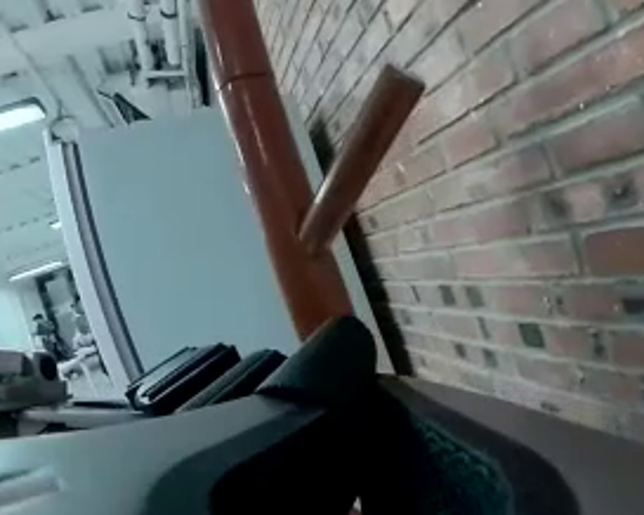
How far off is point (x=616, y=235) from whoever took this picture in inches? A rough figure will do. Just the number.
11
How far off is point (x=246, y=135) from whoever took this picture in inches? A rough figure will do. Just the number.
7
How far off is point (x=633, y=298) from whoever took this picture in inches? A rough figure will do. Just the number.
11
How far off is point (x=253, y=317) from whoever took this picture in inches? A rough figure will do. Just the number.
28
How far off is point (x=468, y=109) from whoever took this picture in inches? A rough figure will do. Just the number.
16
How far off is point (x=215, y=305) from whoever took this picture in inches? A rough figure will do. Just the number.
28
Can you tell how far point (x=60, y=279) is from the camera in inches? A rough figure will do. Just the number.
188
